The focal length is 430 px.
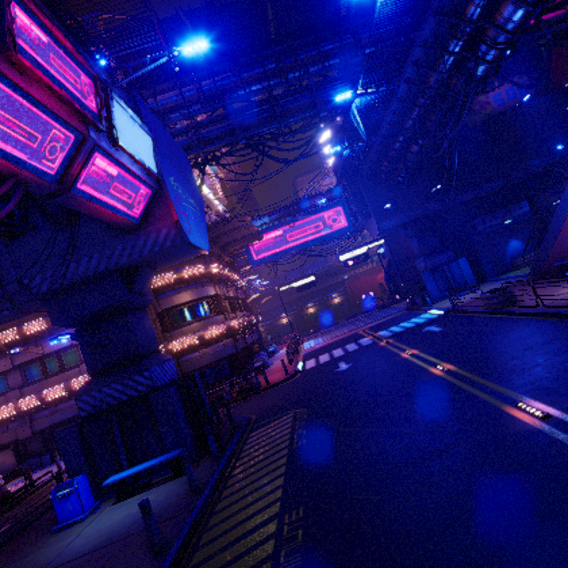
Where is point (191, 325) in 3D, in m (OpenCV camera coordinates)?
(-6.37, 2.76, 32.16)

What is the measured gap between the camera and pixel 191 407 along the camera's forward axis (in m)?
17.8

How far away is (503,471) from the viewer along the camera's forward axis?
7247 millimetres

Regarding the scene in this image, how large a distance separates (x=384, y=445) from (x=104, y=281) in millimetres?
11692

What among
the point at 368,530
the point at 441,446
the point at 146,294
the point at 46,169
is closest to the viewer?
the point at 368,530

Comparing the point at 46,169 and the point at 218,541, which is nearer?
the point at 218,541

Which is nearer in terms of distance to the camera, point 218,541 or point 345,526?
point 345,526

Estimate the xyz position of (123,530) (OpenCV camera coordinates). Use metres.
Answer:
(-3.94, 6.15, 12.10)

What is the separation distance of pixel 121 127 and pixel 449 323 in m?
19.0

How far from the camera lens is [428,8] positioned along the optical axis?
49.0 ft

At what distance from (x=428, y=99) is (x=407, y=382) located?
46.9 feet

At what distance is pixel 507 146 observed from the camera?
117 ft

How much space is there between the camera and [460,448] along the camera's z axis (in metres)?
8.74

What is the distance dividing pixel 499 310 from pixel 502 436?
13619 millimetres

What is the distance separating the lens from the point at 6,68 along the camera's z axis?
806cm

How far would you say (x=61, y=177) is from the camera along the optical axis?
1086 centimetres

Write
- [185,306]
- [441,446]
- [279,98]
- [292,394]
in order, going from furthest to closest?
1. [185,306]
2. [279,98]
3. [292,394]
4. [441,446]

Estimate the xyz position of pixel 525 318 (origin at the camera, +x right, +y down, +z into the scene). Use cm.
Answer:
(1021, 143, 1736)

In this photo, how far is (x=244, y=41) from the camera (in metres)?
24.1

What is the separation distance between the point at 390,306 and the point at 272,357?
691 inches

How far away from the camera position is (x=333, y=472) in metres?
10.4

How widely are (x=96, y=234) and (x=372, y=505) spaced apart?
1282cm
